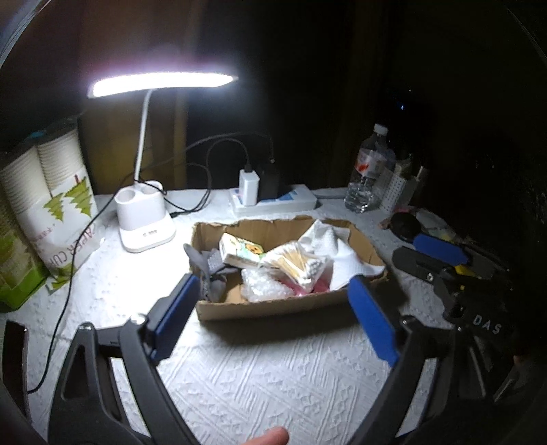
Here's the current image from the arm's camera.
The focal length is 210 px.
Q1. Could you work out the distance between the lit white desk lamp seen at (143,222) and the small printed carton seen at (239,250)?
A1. It's about 19.2 cm.

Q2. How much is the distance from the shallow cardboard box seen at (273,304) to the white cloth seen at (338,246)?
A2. Straight line: 15.6 cm.

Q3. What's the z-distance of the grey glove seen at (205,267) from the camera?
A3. Its depth is about 21.9 cm.

